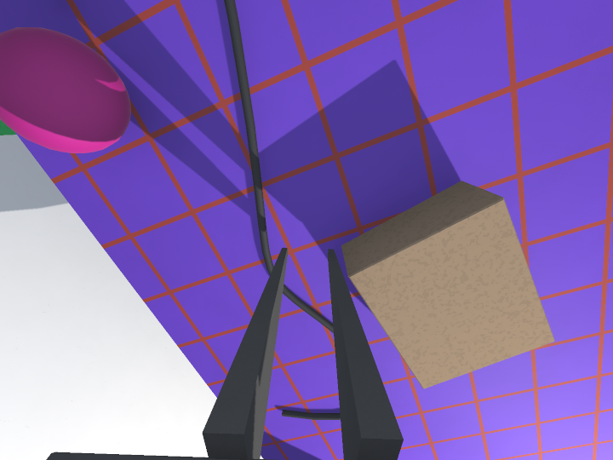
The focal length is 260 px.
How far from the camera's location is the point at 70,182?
0.181 metres

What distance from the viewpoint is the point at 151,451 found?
0.538 m

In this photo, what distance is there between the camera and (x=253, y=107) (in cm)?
15.9

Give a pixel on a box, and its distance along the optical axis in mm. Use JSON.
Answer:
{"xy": [449, 284], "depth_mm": 155}

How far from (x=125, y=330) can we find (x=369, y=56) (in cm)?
68.7

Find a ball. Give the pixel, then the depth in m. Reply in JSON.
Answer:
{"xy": [60, 92], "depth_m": 0.113}

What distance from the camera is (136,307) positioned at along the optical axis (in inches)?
24.22

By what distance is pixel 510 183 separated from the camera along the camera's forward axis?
0.568 ft

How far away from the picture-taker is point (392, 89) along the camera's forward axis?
0.154m

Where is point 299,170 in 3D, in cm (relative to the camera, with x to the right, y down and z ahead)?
(-0.5, -4.0, 17.4)

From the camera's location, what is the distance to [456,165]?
0.170 m

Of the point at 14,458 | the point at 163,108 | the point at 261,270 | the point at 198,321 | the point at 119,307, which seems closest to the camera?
the point at 163,108

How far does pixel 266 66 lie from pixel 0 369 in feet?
1.834

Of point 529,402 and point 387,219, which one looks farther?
point 529,402

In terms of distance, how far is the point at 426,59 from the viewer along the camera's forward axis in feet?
0.483

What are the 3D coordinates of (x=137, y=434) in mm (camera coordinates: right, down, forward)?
(-342, 413, 522)

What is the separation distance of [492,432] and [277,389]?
0.234 metres

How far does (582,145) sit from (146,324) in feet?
2.560

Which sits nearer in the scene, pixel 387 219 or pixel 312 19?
pixel 312 19
